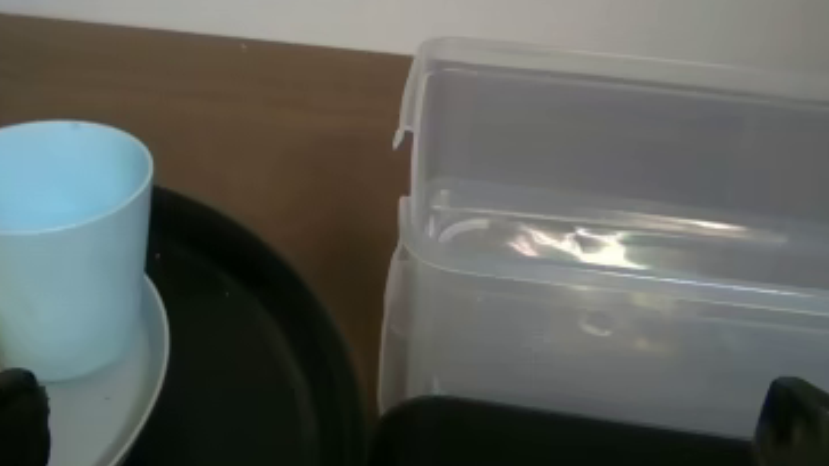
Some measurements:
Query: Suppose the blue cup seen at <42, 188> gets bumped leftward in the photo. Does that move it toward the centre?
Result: no
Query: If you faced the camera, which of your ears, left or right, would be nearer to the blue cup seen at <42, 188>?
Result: right
